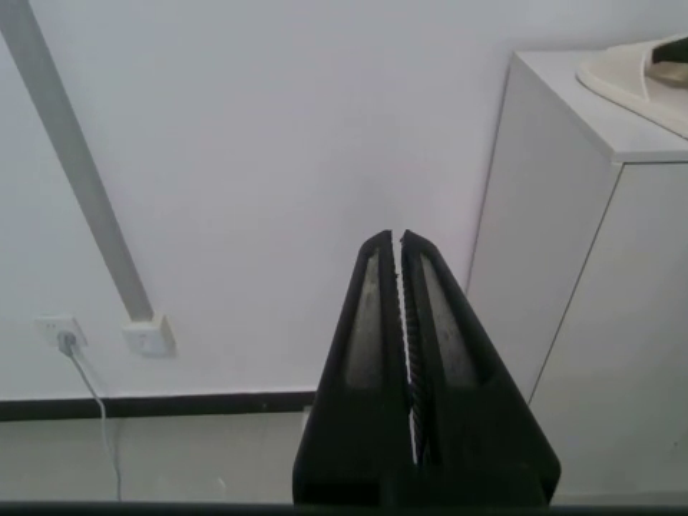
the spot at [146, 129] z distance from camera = 57 cm
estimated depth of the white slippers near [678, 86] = 39 cm
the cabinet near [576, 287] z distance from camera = 40 cm
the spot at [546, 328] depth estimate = 46 cm
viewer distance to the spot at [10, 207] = 63 cm
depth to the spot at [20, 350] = 82 cm
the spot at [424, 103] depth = 56 cm
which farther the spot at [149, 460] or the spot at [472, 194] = the spot at [149, 460]
